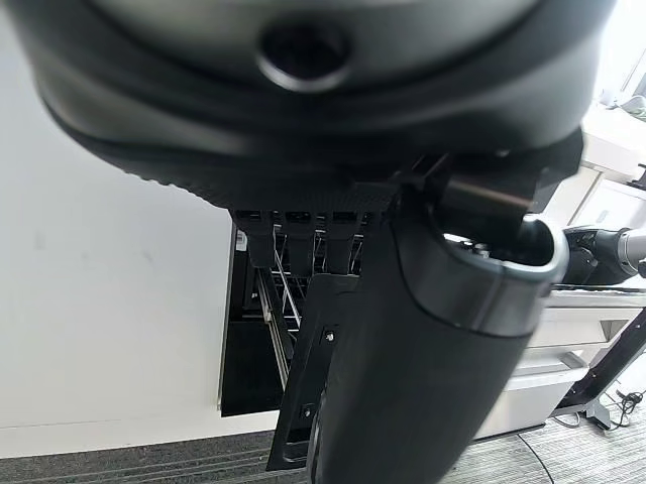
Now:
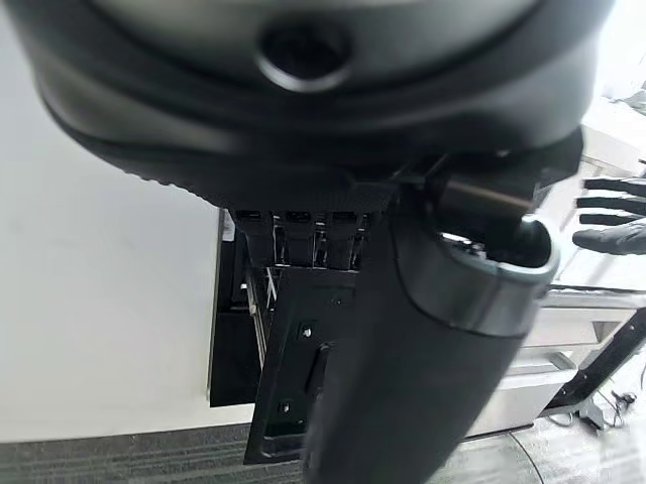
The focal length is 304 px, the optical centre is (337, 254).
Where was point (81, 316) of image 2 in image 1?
[94, 328]
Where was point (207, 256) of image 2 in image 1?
[218, 266]
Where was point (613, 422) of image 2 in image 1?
[620, 423]
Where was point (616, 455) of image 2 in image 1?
[624, 454]
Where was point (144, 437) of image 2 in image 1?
[156, 448]
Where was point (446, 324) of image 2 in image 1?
on the gripper
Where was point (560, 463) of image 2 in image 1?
[570, 464]
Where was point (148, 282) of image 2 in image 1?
[161, 293]
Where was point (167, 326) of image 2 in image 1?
[178, 336]
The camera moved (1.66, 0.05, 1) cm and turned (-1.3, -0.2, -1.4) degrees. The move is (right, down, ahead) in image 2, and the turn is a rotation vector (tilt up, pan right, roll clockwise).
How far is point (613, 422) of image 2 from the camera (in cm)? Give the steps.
Match in image 1: (620, 423)
Lens distortion: small
With the camera's turn undone = (620, 423) rotated by (1.3, 0.2, 1.4) degrees = (614, 421)
Disparity in x = 614 - 613 = 1 px, too small to triangulate
Estimated depth ≈ 99.4 cm
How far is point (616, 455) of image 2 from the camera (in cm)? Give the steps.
Match in image 1: (624, 454)
Lens distortion: small
With the camera's turn undone = (624, 454) rotated by (1.3, 0.2, 1.4) degrees = (617, 452)
Disparity in y = 452 - 455 = -3 px, too small to triangulate
Estimated depth ≈ 91.8 cm
